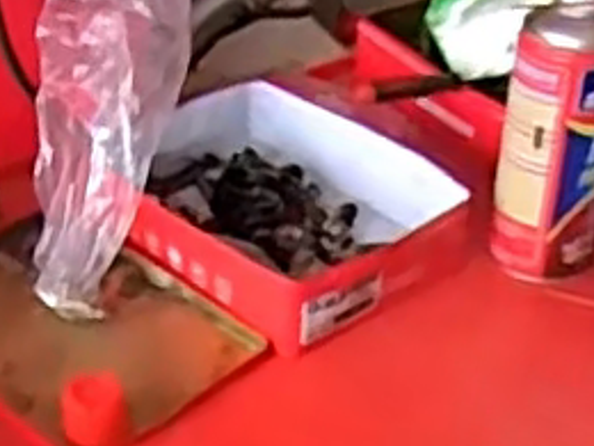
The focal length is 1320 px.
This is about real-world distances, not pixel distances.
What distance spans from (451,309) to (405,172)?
0.11m

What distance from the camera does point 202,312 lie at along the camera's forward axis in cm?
78.5

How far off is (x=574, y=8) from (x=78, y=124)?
0.29 meters

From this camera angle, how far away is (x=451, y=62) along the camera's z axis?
0.98 m

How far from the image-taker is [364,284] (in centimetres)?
78.0

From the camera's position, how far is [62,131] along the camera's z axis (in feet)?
2.62

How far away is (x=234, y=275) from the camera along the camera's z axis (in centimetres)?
78.3

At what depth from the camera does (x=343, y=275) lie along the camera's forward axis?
2.505 feet

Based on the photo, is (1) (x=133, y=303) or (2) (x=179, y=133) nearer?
(1) (x=133, y=303)

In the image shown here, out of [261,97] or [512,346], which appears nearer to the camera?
[512,346]

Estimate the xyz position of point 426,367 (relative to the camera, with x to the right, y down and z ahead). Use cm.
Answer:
(7.3, 8.3, 77.1)

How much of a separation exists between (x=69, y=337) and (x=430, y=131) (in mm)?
346

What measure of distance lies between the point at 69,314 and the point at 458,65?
359mm

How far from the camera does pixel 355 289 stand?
776 millimetres

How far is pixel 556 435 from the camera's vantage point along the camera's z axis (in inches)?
28.96

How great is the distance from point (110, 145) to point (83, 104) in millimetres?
36

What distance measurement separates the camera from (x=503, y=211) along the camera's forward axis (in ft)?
2.75

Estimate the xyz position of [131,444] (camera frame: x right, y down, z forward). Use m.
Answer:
(-0.087, 0.117, 0.691)

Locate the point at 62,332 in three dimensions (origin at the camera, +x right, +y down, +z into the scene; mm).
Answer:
(-138, 65, 770)

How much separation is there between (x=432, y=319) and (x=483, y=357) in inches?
1.52
